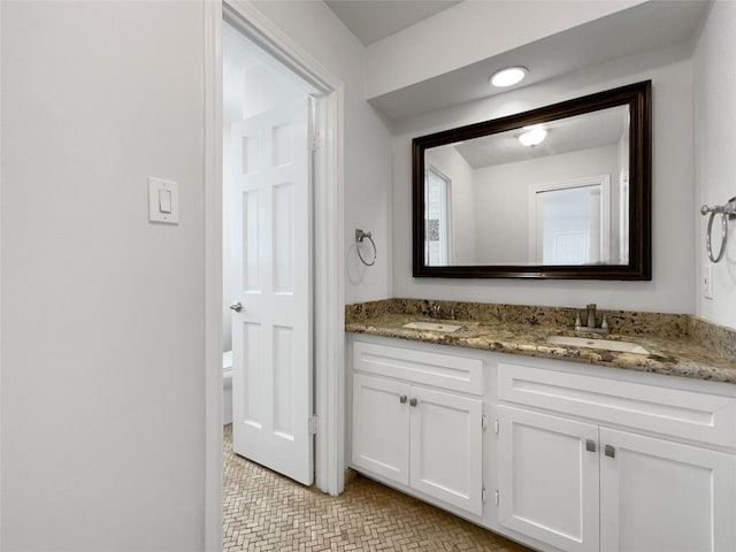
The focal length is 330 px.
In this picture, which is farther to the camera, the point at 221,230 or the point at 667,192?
the point at 667,192

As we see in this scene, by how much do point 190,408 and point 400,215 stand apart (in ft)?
5.32

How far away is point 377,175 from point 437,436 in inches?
58.9

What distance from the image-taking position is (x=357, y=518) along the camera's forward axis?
4.98 ft

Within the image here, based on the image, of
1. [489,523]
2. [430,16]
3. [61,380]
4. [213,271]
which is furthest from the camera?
[430,16]

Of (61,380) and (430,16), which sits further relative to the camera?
(430,16)

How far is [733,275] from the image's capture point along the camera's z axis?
1.07m

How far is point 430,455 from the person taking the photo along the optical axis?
4.88 feet

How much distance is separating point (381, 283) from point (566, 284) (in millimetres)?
1031

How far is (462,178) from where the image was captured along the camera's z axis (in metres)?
1.99

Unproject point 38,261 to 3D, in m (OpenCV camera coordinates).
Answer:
(-0.77, -0.03, 0.76)

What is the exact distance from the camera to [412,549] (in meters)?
1.35

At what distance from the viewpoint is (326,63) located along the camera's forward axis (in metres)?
1.63

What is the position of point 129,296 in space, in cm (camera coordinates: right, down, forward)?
(-67, 6, 92)

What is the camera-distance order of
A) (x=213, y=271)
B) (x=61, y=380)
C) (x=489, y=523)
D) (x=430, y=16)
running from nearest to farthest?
(x=61, y=380) → (x=213, y=271) → (x=489, y=523) → (x=430, y=16)

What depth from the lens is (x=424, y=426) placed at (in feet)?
4.92

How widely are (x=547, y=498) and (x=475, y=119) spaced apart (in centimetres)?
189

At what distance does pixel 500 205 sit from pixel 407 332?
942mm

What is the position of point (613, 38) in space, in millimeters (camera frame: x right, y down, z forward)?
(1050, -1015, 1404)

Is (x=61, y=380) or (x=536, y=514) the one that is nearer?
(x=61, y=380)

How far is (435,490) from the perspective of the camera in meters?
1.47

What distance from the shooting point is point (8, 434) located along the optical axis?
0.73m

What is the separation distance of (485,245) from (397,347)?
82 centimetres
